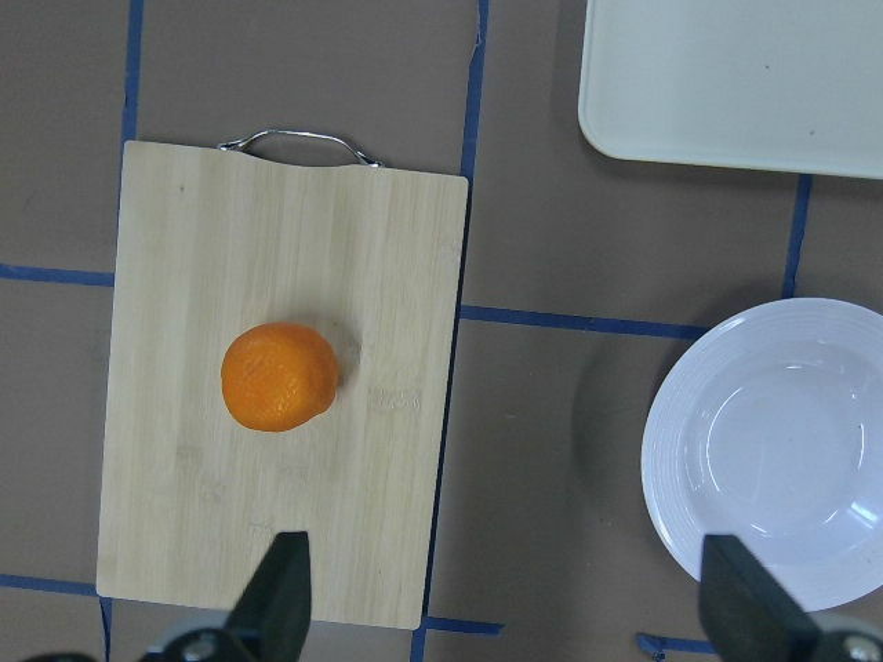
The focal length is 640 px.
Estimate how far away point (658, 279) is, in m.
0.47
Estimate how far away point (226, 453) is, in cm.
47.1
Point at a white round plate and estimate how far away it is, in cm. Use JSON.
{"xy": [762, 451], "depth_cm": 47.3}
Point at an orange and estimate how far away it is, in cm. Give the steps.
Position in the image: (280, 371)
Edges: (221, 377), (337, 377)
Size in the image = 337 - 221 = 116 px
Actual size ≈ 7.4 cm
Distance from the camera = focal length × actual size / size in the image = 640 × 7.4 / 116 = 40.8 cm
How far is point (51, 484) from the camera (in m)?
0.48
